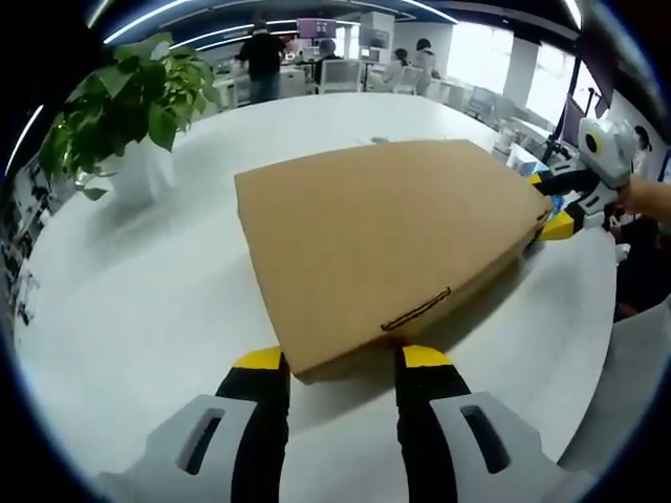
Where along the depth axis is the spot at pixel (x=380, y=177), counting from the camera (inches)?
~6.0 inches

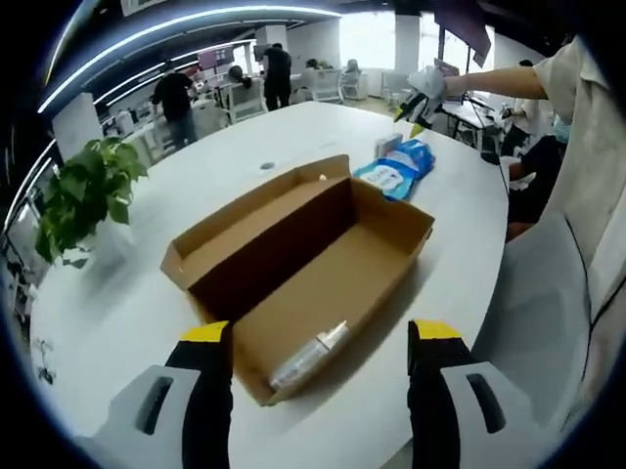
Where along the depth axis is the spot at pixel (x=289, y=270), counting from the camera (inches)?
~12.0 inches

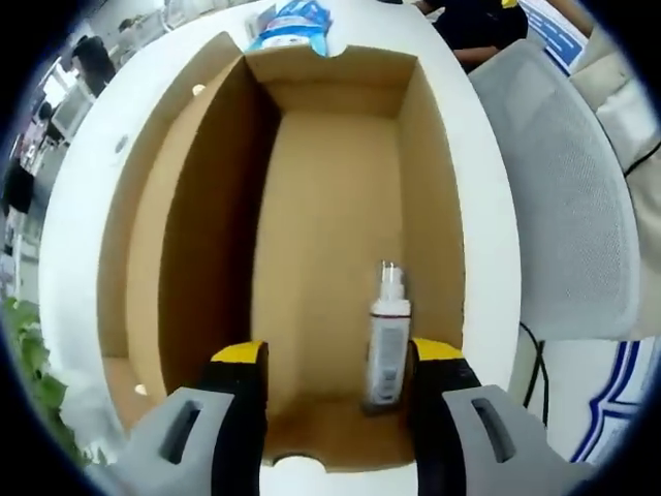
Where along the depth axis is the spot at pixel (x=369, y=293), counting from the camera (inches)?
~6.8 inches

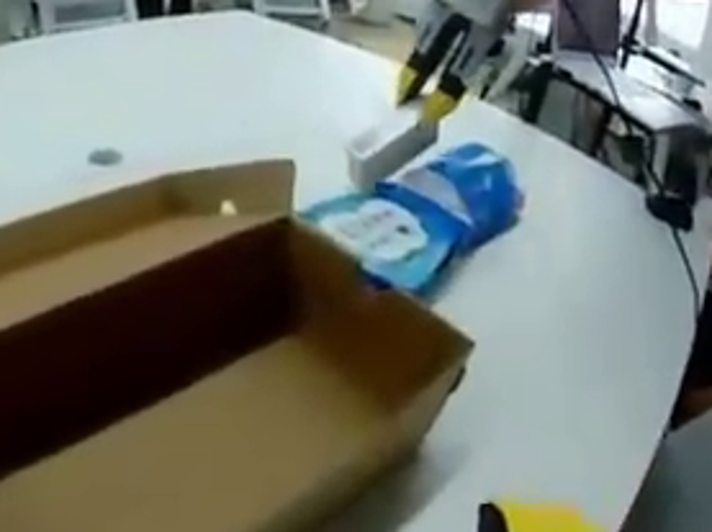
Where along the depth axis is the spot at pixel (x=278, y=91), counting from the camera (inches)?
~31.6 inches

